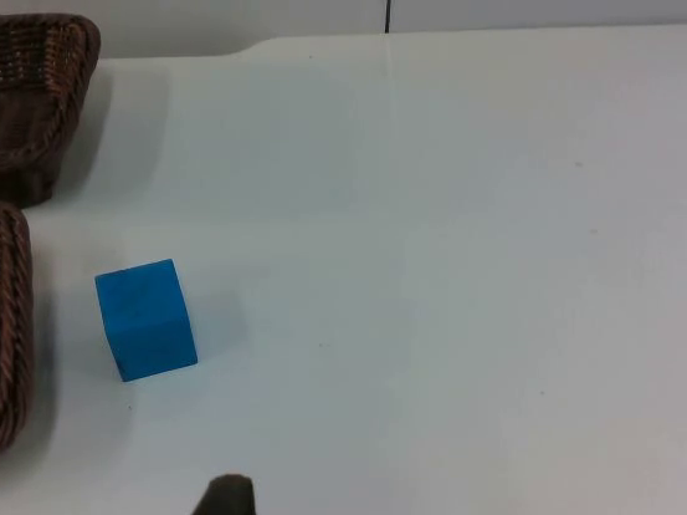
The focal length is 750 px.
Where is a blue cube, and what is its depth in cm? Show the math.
Position in the image: (142, 301)
Endpoints: (132, 268), (158, 373)
Size in pixels = √((158 - 132)² + (373 - 268)²) = 108 px
Actual size ≈ 6.7 cm
Depth = focal length × actual size / size in pixels = 750 × 6.7 / 108 = 46.5 cm
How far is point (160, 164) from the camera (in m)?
0.611
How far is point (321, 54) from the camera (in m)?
0.707
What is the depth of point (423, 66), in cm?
68.7
